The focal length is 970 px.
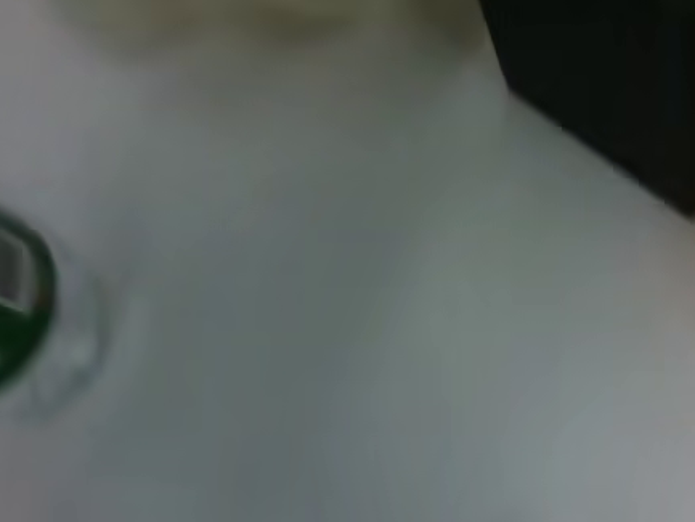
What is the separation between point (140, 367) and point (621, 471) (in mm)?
151

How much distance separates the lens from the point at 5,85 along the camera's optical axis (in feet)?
1.19

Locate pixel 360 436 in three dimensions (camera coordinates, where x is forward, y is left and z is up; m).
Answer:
(0.280, -0.004, -0.051)

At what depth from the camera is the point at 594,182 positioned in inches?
11.05

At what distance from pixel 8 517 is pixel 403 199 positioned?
0.515 ft

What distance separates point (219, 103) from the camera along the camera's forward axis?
0.33 m

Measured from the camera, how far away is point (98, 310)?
321mm

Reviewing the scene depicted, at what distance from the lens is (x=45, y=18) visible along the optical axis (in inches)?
14.40

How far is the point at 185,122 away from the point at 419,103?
0.08 meters

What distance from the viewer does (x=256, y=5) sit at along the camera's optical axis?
0.33 meters

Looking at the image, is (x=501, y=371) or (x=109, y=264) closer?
(x=501, y=371)

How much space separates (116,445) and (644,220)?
0.17 m

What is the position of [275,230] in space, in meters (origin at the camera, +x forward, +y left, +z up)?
(0.310, 0.023, 0.010)

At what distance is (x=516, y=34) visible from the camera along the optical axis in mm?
254

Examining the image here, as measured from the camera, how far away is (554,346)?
0.885ft

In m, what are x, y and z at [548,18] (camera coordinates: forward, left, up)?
(0.229, -0.047, 0.057)

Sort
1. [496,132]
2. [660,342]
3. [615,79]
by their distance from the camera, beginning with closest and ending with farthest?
[615,79]
[660,342]
[496,132]

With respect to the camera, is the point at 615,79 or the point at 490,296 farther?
the point at 490,296

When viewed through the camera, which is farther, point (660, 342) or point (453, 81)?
point (453, 81)

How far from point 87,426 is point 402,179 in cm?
12.5

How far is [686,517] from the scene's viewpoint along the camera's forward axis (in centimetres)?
24.5

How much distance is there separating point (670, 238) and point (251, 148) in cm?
13.6

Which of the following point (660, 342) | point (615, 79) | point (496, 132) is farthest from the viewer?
point (496, 132)
